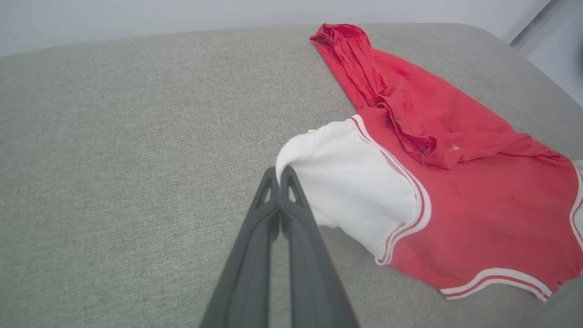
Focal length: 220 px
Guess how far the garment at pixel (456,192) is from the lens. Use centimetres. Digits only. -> 23.1
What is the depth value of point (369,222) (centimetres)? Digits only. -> 14.7
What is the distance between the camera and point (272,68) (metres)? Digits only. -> 0.312
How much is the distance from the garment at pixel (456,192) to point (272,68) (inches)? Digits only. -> 10.6
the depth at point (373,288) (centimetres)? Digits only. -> 19.1
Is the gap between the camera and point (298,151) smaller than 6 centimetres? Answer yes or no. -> no
